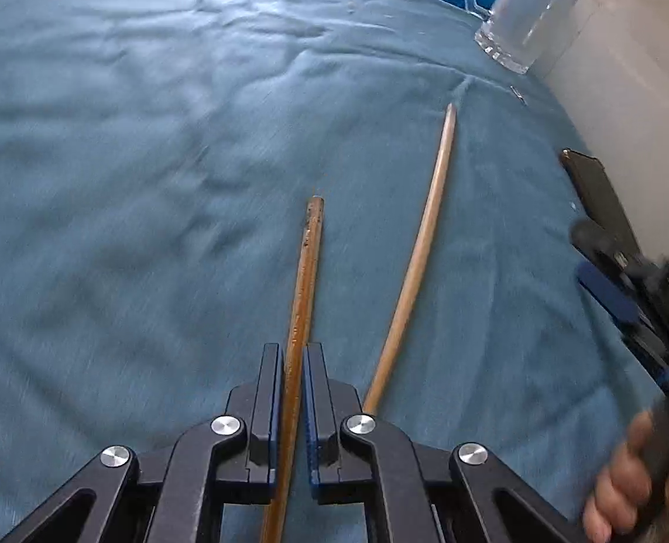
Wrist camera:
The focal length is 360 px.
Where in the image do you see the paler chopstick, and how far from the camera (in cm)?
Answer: x=425, y=233, 17.8 cm
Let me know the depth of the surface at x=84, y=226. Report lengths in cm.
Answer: About 12.3 cm from the camera.
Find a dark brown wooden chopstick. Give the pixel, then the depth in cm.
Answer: x=311, y=244, 15.3 cm
